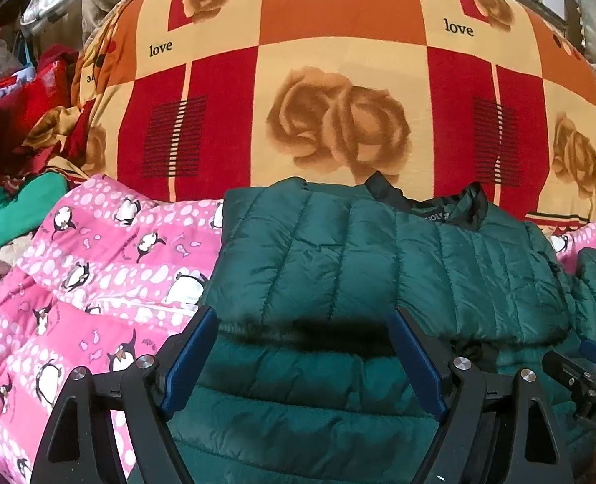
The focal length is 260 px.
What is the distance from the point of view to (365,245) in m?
0.222

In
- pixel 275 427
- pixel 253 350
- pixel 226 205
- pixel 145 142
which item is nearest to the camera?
pixel 275 427

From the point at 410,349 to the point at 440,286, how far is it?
12.4 centimetres

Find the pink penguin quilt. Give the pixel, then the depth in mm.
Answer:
[98,274], 249 mm

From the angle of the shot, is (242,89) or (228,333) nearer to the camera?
(228,333)

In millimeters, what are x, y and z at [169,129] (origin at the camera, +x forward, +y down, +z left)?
(361, -188, 215)

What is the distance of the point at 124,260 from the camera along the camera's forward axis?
0.270 m

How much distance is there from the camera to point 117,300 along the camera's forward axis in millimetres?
214

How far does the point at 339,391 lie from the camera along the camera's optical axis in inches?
5.72

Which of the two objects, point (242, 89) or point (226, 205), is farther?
point (242, 89)

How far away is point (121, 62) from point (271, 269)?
0.537 metres

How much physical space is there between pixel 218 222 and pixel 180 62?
30.8 centimetres

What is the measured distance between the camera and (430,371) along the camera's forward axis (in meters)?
0.068

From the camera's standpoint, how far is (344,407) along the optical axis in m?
0.137

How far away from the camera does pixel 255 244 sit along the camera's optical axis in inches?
8.39

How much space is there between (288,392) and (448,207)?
298 millimetres

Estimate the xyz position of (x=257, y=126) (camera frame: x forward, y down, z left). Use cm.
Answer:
(34.1, -16.6, 5.8)

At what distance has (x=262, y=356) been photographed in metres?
0.164

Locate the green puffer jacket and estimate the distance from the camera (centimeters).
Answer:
[347, 257], 21.0 centimeters
